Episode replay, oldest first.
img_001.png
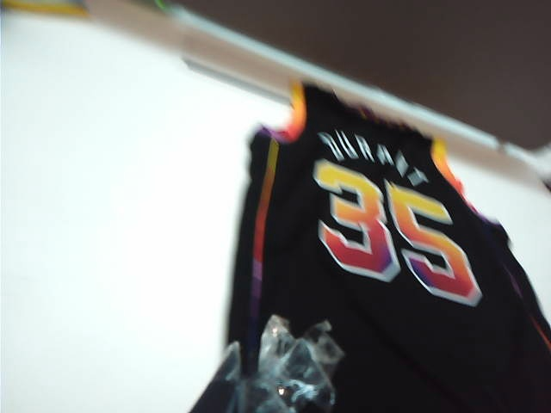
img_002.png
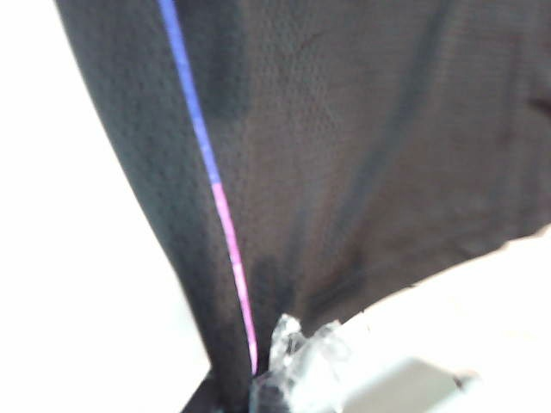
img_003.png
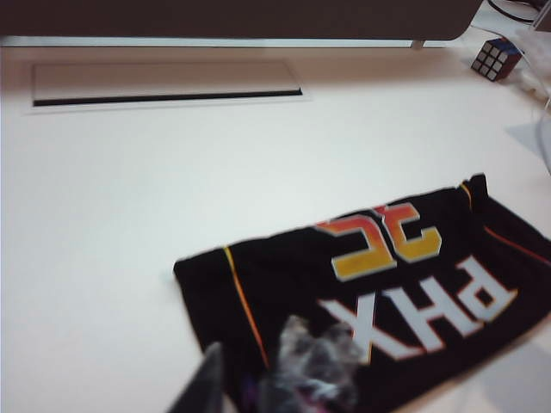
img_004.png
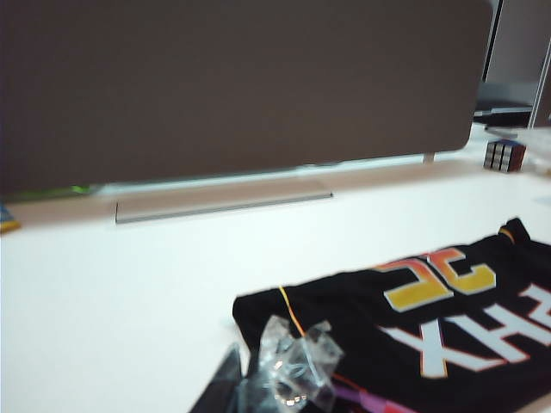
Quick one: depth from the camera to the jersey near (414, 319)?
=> 387 millimeters.
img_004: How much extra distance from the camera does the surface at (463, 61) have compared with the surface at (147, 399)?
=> 521 millimeters.
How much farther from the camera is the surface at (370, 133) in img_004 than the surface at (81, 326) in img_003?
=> 499 millimeters.
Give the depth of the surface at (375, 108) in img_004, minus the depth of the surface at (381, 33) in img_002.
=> 638 millimeters.
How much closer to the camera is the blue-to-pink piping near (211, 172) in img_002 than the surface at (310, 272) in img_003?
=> 262 millimeters.
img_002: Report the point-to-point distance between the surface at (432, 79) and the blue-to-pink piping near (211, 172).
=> 121 millimeters.
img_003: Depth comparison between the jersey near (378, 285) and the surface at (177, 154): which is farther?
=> The surface at (177, 154).
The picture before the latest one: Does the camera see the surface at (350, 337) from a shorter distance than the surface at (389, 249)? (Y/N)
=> Y.
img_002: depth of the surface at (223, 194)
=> 135 millimeters.
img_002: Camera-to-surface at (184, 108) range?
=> 121 millimeters.
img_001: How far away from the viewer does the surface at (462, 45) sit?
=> 663 millimeters.
